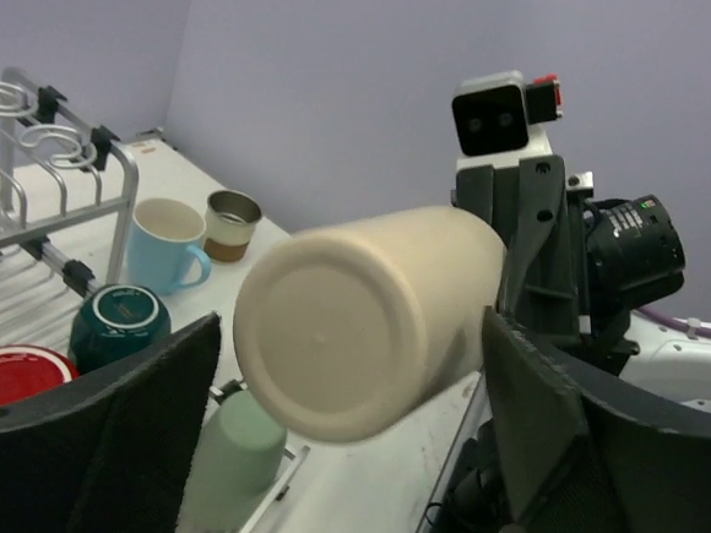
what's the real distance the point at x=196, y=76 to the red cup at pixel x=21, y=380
0.68 metres.
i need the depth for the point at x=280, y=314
0.15 metres.
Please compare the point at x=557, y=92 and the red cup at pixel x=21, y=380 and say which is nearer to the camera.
The point at x=557, y=92.
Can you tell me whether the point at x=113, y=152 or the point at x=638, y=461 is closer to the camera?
The point at x=638, y=461.
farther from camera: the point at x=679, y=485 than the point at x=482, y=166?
No.
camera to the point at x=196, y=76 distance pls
0.88 metres.
